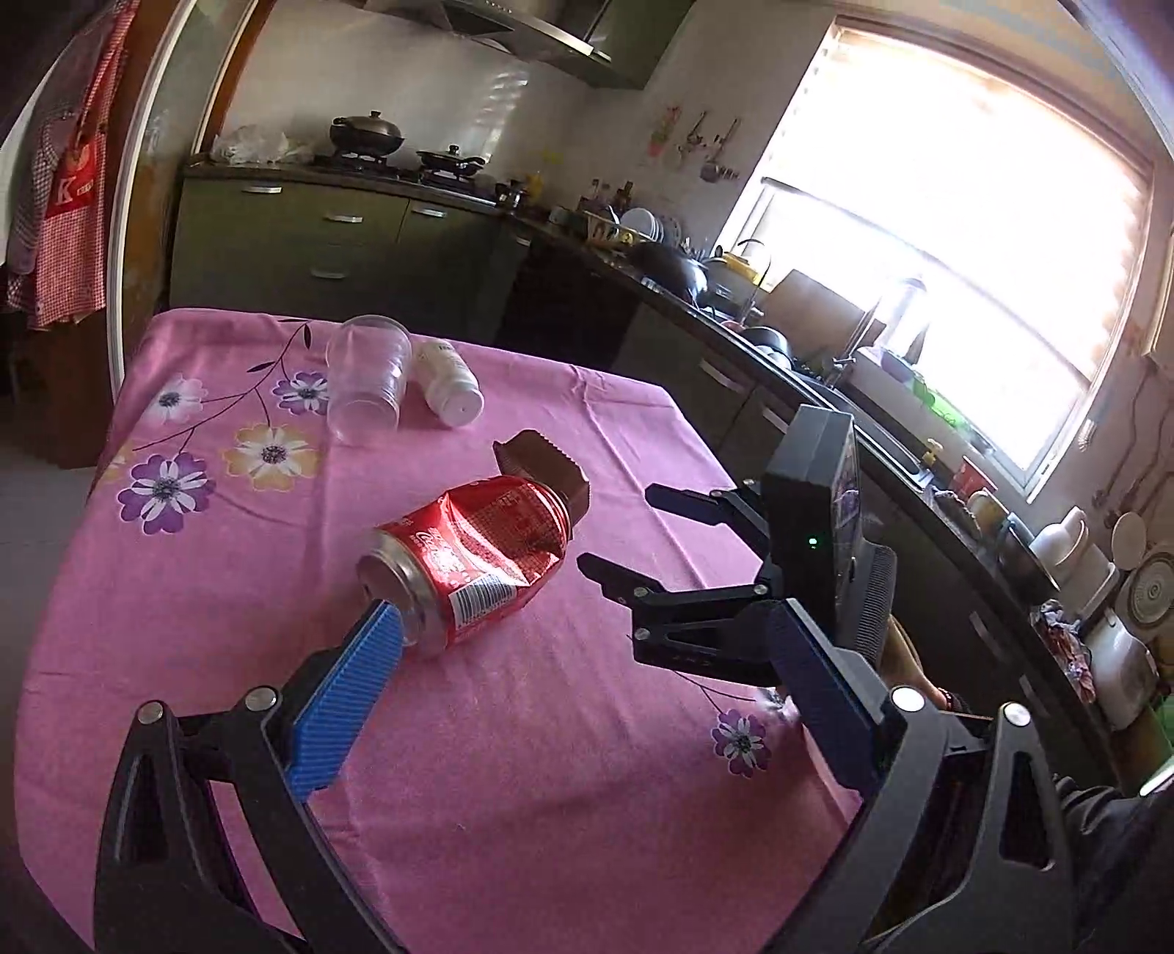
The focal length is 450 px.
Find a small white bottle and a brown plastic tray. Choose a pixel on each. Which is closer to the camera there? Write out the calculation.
Small white bottle: pixel (450, 382), depth ~ 35.1 cm
Brown plastic tray: pixel (547, 470), depth ~ 27.1 cm
Compare the depths: 27.1 < 35.1
Answer: brown plastic tray
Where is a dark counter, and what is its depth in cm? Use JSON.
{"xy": [843, 382], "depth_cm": 117.2}
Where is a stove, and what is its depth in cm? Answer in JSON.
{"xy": [361, 164], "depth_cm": 128.4}
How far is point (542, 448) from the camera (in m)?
0.28
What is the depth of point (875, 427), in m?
1.04
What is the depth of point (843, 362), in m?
1.08
